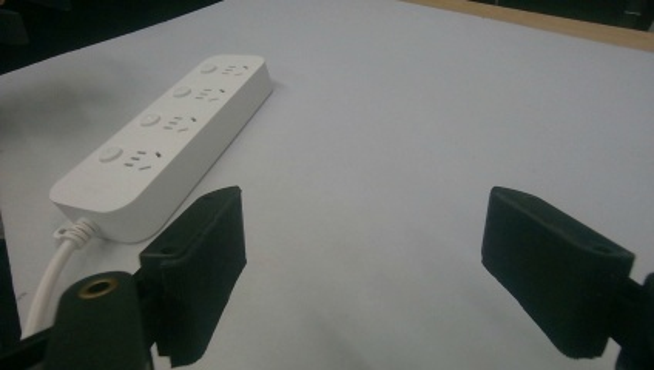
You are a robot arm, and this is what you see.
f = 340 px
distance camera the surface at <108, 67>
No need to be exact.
432mm

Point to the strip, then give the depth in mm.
<165, 131>, 249mm

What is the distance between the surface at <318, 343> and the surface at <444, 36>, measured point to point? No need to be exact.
367mm

